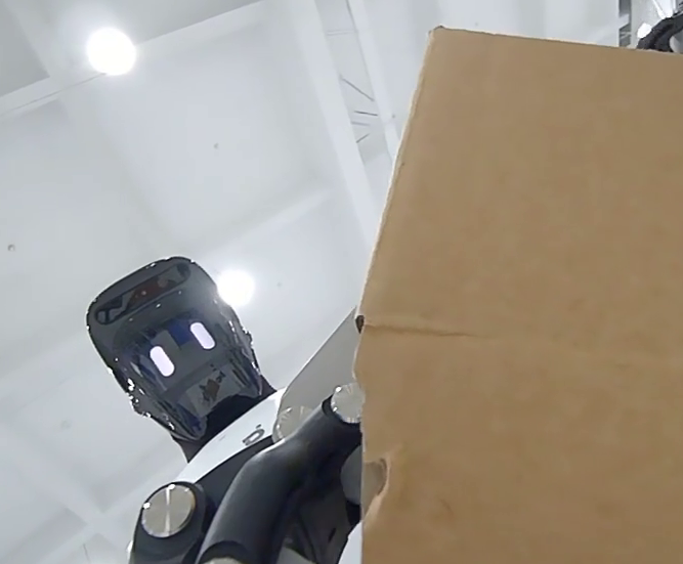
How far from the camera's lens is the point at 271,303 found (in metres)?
3.794

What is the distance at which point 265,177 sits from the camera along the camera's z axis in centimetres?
344.5

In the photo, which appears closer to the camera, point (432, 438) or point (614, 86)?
point (432, 438)

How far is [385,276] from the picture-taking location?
0.221 feet

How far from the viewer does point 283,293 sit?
3.792 metres

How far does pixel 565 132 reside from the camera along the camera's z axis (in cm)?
7.6

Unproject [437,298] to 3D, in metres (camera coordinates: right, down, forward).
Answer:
(0.012, 0.003, 0.065)

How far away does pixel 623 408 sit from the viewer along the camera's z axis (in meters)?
0.057

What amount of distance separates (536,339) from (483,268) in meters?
0.012

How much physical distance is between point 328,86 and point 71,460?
10.252 feet

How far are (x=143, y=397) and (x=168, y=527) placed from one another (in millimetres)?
555

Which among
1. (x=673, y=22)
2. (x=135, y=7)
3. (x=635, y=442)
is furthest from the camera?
(x=135, y=7)

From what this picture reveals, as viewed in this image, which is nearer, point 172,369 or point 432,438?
point 432,438

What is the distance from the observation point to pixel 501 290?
0.065 metres

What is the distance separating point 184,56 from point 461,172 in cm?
338.4

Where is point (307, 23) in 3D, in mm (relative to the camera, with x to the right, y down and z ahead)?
(-257, -1600, 3056)

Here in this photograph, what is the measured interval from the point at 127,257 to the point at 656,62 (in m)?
3.563

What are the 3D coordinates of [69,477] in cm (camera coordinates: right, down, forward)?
(-193.7, 139.0, 380.0)

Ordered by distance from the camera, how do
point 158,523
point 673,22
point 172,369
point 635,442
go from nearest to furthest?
1. point 635,442
2. point 158,523
3. point 673,22
4. point 172,369

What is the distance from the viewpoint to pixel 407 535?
0.182 feet

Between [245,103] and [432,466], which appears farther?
[245,103]

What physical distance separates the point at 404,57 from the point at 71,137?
2.157 m

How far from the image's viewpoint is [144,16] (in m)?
2.931
